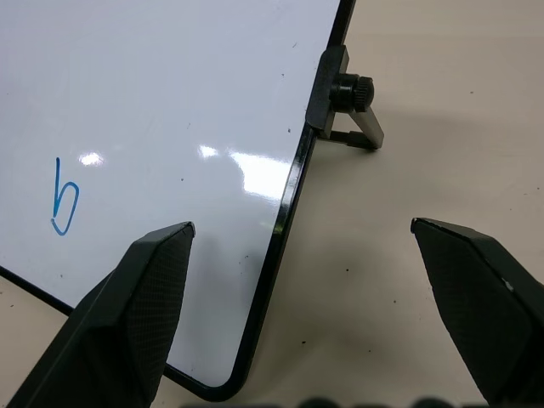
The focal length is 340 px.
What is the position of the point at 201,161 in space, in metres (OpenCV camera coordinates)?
(-0.029, -0.018, 0.145)

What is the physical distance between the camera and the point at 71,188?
0.172 meters

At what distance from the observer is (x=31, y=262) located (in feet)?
0.575

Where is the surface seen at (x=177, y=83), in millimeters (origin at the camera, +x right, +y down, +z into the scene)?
(-42, -56, 156)

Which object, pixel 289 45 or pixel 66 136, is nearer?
pixel 289 45

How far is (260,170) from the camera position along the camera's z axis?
134mm

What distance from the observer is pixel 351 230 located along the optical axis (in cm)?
15.0

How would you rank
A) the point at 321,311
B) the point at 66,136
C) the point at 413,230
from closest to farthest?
1. the point at 413,230
2. the point at 321,311
3. the point at 66,136

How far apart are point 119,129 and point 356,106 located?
0.377ft

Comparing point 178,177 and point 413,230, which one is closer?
point 413,230

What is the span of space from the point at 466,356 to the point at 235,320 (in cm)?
7.7

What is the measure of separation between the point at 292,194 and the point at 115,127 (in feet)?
0.331

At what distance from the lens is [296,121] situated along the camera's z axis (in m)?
0.132

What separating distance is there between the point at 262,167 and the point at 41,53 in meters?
0.164

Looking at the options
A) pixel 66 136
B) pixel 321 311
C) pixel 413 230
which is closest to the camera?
pixel 413 230

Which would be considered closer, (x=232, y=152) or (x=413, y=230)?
(x=413, y=230)

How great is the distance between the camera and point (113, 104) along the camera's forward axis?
169mm

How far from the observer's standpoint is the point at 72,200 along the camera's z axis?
6.73 inches

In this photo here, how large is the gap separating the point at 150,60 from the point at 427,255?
150 mm

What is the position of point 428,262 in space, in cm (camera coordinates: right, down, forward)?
(4.6, 1.7, 9.6)

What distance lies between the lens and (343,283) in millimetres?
139

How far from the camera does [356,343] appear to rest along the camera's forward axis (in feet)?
0.418

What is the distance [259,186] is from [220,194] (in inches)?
0.69
